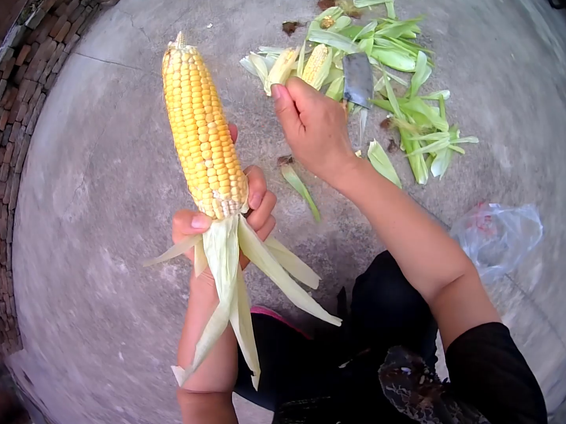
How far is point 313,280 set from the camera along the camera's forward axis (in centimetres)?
29.9

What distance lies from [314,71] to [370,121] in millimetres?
209

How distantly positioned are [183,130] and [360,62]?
2.182ft

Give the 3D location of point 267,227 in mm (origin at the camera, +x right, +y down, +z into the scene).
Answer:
(-15, 14, 227)

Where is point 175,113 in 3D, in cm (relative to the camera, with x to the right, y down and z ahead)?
(-8.7, -8.1, 17.2)

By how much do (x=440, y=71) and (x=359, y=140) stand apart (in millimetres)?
459

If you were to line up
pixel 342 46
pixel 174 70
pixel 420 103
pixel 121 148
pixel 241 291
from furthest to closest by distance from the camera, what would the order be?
pixel 121 148
pixel 342 46
pixel 420 103
pixel 241 291
pixel 174 70

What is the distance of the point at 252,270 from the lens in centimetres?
66.7

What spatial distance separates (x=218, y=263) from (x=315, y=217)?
0.474 meters

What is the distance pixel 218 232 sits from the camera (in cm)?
19.4

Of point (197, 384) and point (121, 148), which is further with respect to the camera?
point (121, 148)

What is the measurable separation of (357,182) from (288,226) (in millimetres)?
417

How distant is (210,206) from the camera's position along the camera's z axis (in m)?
0.198

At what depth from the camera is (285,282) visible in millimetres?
223

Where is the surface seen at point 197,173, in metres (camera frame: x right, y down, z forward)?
(-0.069, -0.032, 0.188)

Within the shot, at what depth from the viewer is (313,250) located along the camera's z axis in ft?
2.115

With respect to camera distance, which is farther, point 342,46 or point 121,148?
point 121,148

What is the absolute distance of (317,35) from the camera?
23.64 inches

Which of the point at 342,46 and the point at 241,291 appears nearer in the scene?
the point at 241,291

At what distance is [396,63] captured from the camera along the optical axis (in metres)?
0.604

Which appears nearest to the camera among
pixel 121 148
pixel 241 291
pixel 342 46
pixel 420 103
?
pixel 241 291

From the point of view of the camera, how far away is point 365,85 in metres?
0.607

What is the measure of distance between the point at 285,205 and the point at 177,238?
451mm
